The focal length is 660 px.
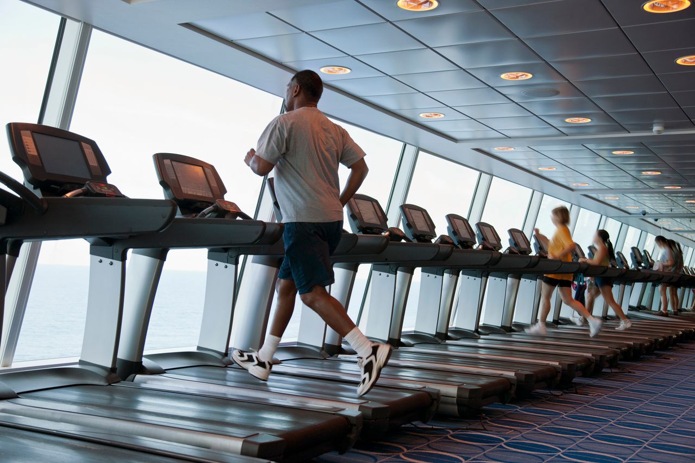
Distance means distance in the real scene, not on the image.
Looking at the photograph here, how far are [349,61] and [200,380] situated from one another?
12.2ft

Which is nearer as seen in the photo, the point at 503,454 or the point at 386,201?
the point at 503,454

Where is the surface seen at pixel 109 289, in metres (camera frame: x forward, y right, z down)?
(3.11, -1.13, 0.28)

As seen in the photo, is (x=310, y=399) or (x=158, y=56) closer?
(x=310, y=399)

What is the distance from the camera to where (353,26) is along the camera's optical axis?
5227 mm

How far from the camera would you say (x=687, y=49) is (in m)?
5.37

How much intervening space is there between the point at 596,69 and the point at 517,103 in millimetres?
1413

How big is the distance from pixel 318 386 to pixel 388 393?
1.29 feet

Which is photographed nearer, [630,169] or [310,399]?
[310,399]

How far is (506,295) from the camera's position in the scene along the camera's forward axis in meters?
7.68

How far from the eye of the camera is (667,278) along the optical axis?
40.4 ft

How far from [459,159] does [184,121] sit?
5534mm

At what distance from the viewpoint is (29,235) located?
2.53m

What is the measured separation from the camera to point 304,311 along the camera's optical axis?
4.71 metres

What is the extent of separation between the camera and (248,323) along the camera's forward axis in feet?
13.0

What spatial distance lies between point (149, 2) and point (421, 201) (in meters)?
6.73

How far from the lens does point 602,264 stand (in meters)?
8.27

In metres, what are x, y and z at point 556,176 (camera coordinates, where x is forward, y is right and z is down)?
(12.17, 3.88, -1.03)

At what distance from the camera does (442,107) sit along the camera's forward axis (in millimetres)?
7645

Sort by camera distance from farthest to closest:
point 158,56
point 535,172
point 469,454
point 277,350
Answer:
point 535,172 > point 158,56 > point 277,350 > point 469,454

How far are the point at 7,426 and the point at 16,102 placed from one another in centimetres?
354

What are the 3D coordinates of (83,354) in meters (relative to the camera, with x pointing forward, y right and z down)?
(3.18, -1.28, 0.60)

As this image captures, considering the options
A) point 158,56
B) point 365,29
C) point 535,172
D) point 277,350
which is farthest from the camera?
point 535,172
